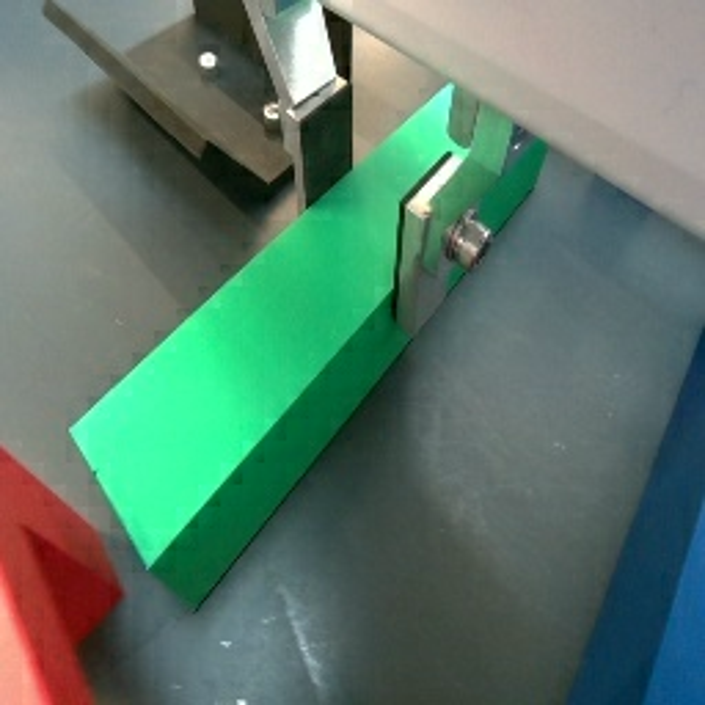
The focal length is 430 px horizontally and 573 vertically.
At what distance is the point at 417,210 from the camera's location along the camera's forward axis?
116mm

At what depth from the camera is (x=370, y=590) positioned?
0.421 feet

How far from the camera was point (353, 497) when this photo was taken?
140 mm

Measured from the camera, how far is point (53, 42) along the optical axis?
0.821 ft

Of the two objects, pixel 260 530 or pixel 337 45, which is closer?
pixel 260 530

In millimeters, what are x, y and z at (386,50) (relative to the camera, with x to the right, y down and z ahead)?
(25, -135, 255)

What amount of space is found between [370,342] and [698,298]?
0.15 meters

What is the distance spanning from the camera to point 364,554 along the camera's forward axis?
0.435 ft

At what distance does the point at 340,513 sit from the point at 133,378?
69 millimetres

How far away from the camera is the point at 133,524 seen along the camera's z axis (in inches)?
4.11

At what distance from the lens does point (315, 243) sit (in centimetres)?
14.6

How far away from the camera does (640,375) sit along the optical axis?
6.43 inches

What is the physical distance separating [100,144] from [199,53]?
67mm

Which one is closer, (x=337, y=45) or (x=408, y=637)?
(x=408, y=637)

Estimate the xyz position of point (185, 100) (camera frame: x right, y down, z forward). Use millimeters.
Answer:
(-81, -97, 219)

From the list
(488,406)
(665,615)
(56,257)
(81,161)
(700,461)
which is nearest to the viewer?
(665,615)

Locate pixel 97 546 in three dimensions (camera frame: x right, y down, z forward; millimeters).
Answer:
(-73, 43, 125)

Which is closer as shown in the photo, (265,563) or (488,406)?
(265,563)

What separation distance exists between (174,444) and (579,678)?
0.12 m

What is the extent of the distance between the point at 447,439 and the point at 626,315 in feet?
0.30

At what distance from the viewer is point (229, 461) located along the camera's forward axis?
0.11 meters

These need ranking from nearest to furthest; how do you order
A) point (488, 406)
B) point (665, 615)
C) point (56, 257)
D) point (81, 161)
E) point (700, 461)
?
point (665, 615) < point (700, 461) < point (488, 406) < point (56, 257) < point (81, 161)
